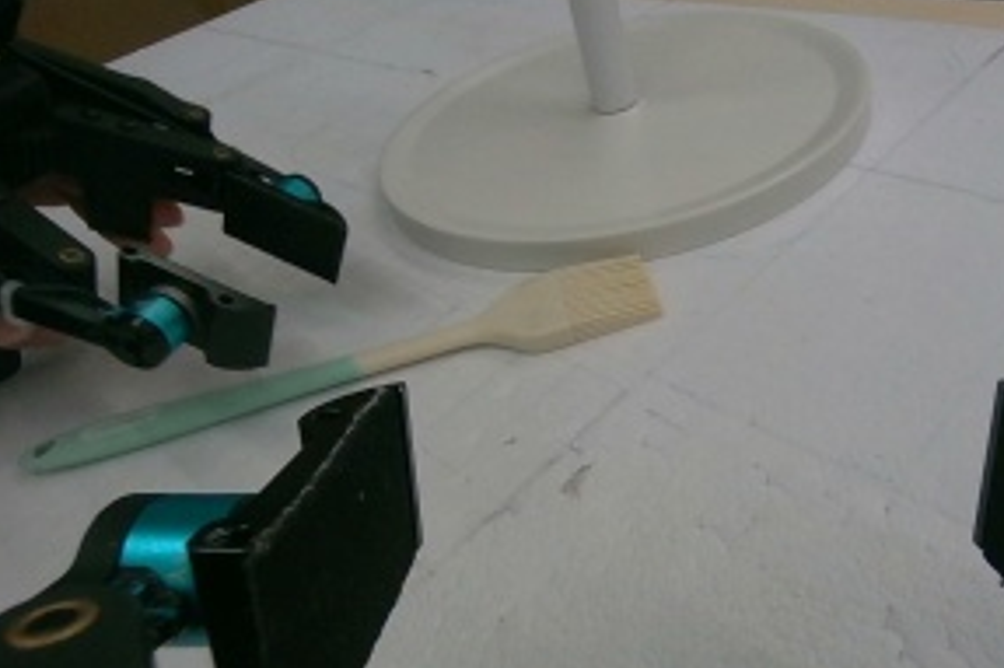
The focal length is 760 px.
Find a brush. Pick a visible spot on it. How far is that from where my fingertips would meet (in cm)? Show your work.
Where the fingertips would meet: pixel (677, 456), depth ≈ 11.2 cm
Brush: pixel (404, 351), depth ≈ 23.8 cm
Forward = object depth − fingertip depth = 23.8 − 11.2 = 12.6 cm
Right of the fingertips ≈ -7.5 cm
Down from the fingertips ≈ -2.4 cm
Total distance = √(forward² + right² + down²) = √(12.6² + (-7.5)² + (-2.4)²) = 14.9 cm
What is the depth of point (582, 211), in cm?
26.3
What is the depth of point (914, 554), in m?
0.159
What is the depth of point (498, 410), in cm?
21.6
